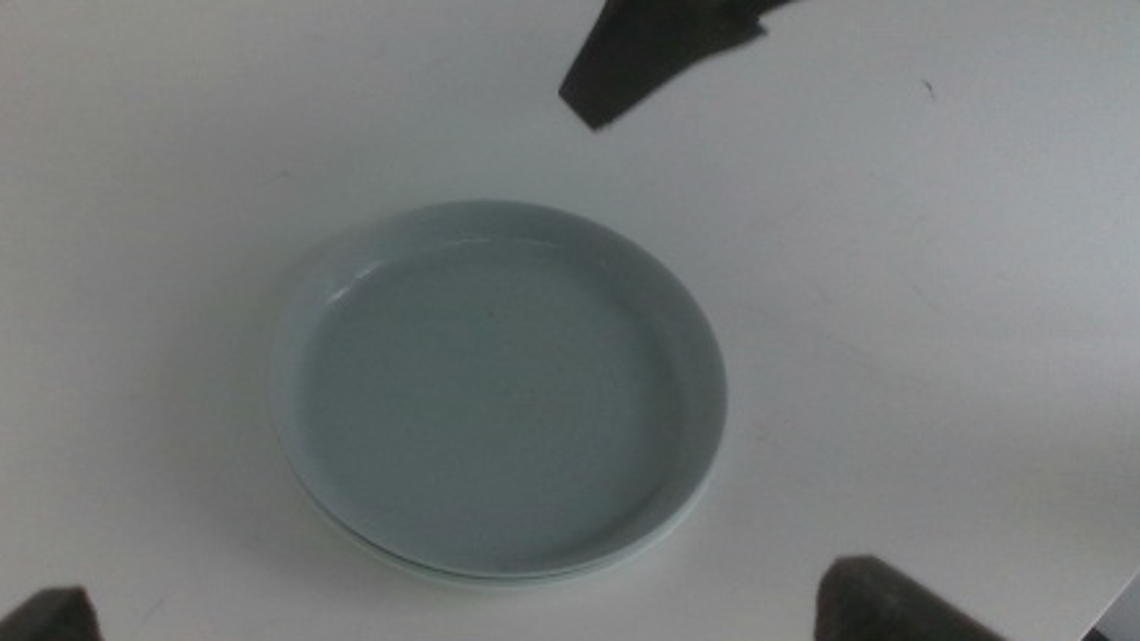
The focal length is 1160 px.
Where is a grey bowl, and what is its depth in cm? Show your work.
Location: (500, 379)
Opposite edges: (274, 392), (724, 392)
Size in pixels = 724 − 274 = 450 px
Real size ≈ 18.1 cm
Distance = focal length × real size / size in pixels = 1160 × 18.1 / 450 = 46.7 cm
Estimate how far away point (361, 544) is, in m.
0.455
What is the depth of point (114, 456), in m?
0.481
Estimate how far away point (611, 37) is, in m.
0.394
